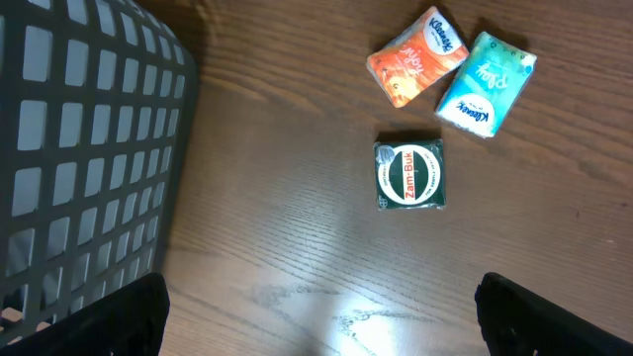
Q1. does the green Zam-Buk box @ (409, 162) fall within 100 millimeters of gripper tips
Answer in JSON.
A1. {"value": false}

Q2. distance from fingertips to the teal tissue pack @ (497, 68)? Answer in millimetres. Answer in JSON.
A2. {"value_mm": 256}

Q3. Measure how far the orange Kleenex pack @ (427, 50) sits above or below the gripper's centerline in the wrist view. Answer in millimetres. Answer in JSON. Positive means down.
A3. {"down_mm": -50}

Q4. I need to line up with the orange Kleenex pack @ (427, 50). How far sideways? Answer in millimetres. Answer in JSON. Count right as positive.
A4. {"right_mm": 91}

